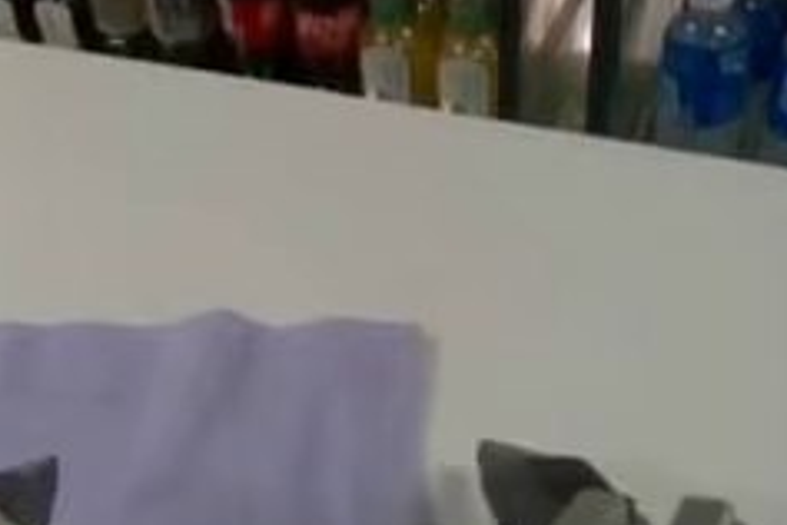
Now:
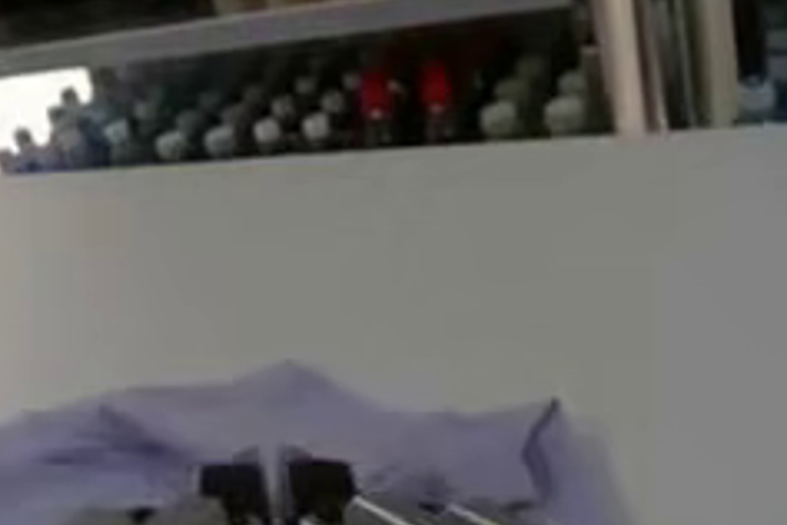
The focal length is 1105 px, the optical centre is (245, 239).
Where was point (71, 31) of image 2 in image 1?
out of view
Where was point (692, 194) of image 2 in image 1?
[600, 302]
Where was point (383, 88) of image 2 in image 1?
out of view
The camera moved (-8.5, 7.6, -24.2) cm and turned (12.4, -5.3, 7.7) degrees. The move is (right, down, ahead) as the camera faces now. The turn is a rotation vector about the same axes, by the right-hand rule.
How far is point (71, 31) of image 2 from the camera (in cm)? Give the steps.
In image 1: out of view, so can't triangulate
Depth by eye ≈ 138.8 cm
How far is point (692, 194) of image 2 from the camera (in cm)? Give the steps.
In image 1: (600, 302)
Lens distortion: small
Without the rotation = (600, 302) rotated by (-12.4, 5.3, -7.7) degrees = (753, 495)
Parallax in y = 495 - 194 = 301 px
Pixels from centre = 495 - 239 = 256 px
Depth = (focal length * move down - pixels from centre * move ahead) / parallax = (1105 * 7.6 - 256 * (-24.2)) / 301 = (8398 - (-6195.2)) / 301 = 14593.2 / 301 = 48.5 cm
